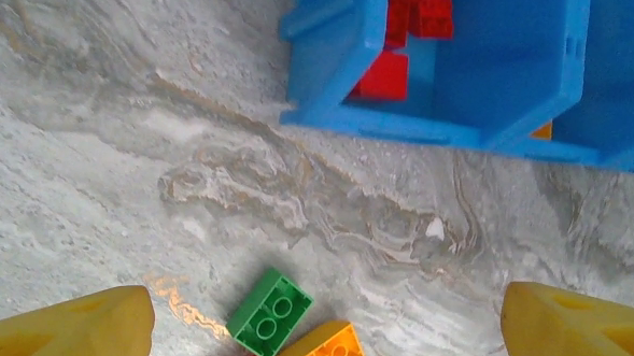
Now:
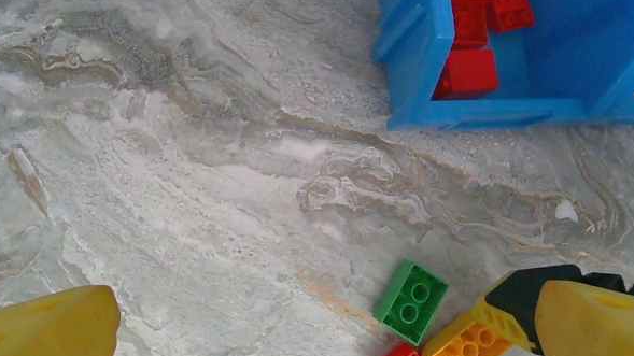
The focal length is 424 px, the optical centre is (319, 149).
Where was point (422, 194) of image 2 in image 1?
[304, 197]
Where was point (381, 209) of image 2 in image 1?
[256, 208]
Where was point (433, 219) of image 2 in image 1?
[309, 225]
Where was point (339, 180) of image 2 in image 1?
[214, 170]
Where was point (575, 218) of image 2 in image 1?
[441, 237]
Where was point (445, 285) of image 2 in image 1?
[309, 301]
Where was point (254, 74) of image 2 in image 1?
[127, 20]
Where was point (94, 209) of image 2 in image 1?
out of view
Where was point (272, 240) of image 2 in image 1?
[118, 232]
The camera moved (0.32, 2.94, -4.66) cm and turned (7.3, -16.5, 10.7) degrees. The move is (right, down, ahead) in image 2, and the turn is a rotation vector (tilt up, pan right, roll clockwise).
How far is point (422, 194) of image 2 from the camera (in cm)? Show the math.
Match in image 1: (304, 197)
Lens distortion: small
Corrected for the turn = (304, 197) rotated by (-7.3, 16.5, -10.7) degrees = (444, 246)
Shift in y = 246 - 194 = 52 px
Pixels from centre = 246 - 149 = 97 px
Depth = (focal length · move down - pixels from centre · move ahead) / shift = (424 · 2.94 - 97 · (-4.66)) / 52 = (1246.56 - (-452.02)) / 52 = 1698.58 / 52 = 32.7 cm
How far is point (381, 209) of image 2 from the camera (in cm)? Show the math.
Match in image 1: (256, 208)
Lens distortion: small
Corrected for the turn = (256, 208) rotated by (-7.3, 16.5, -10.7) degrees = (396, 264)
Shift in y = 264 - 209 = 55 px
Pixels from centre = 264 - 149 = 115 px
Depth = (focal length · move down - pixels from centre · move ahead) / shift = (424 · 2.94 - 115 · (-4.66)) / 55 = (1246.56 - (-535.9)) / 55 = 1782.46 / 55 = 32.4 cm
